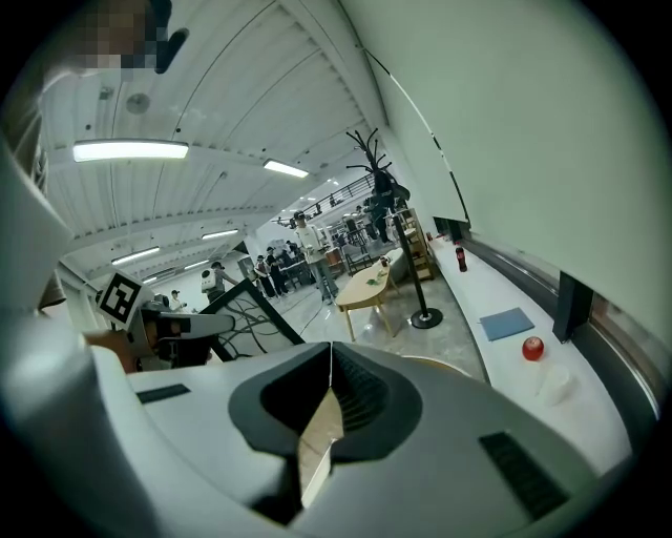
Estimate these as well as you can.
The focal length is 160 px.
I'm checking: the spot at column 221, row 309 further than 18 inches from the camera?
No.
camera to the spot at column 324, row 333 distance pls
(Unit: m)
Roughly 1.878 meters.
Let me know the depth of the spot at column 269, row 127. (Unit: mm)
It's 1776 millimeters away.
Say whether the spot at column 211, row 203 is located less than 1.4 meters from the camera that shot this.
No.
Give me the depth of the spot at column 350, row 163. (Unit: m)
That's 3.694 meters.
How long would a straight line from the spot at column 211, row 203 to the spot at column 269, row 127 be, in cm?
They're about 218.2 centimeters apart.
